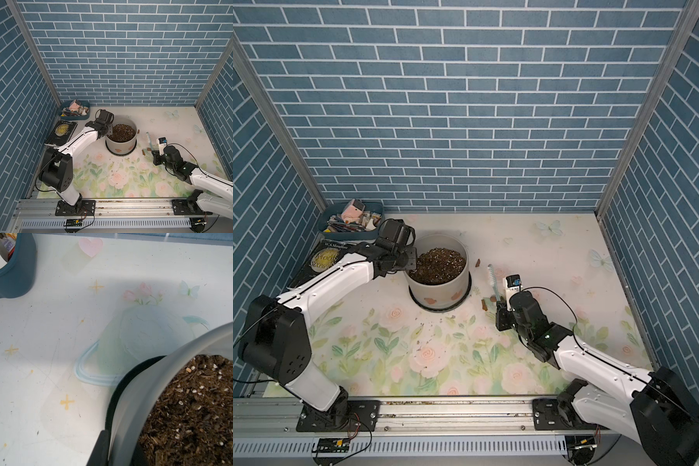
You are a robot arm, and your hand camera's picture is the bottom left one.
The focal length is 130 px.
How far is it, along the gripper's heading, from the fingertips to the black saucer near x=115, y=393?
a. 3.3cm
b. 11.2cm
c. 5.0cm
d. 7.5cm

b.

